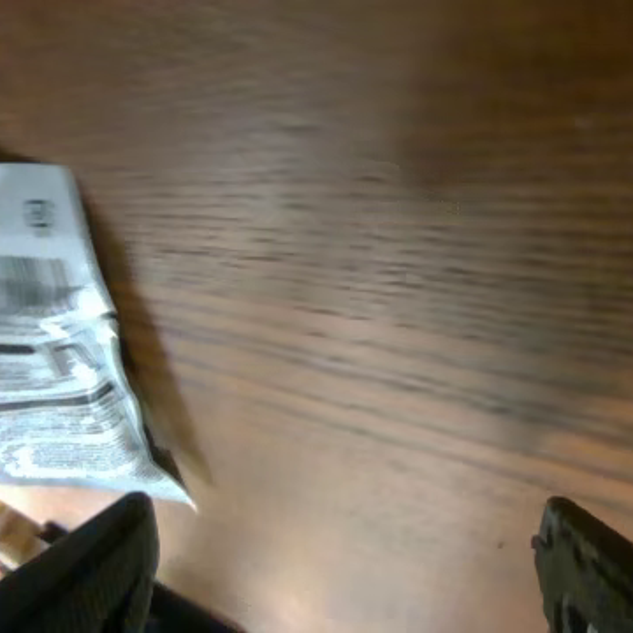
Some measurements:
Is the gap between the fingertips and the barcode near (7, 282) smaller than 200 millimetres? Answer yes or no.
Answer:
yes
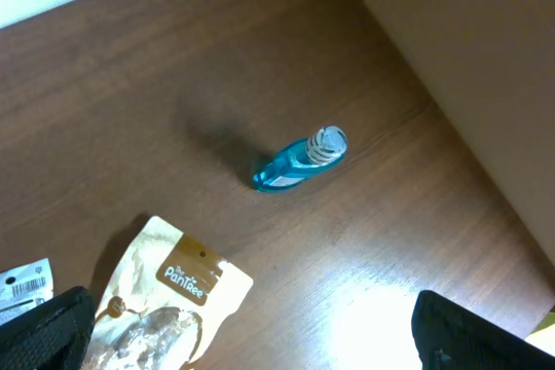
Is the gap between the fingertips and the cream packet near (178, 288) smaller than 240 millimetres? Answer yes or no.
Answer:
no
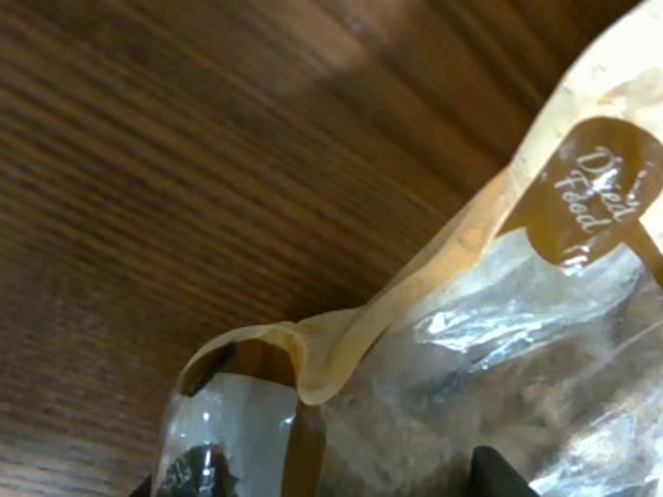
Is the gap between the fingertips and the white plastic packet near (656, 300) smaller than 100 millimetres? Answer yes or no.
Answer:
yes
